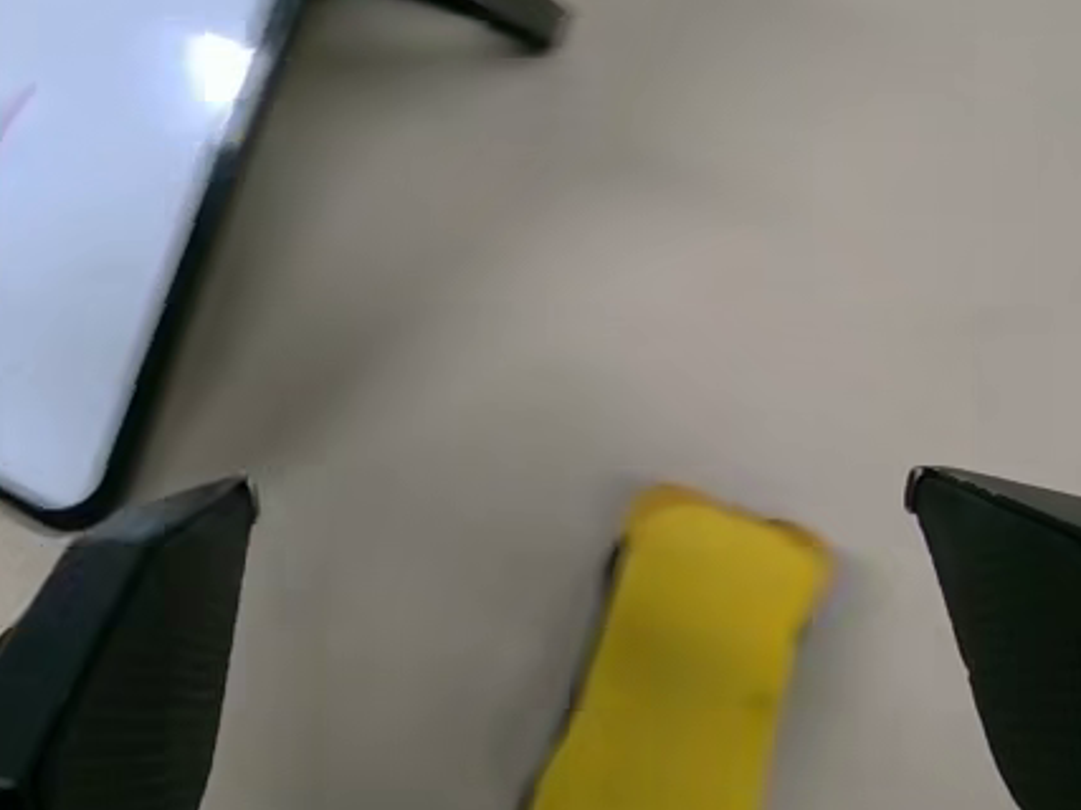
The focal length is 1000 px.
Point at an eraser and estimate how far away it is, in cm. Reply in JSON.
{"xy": [682, 707], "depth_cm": 15.8}
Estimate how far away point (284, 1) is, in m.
0.171
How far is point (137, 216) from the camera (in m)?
0.180
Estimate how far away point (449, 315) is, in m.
0.212
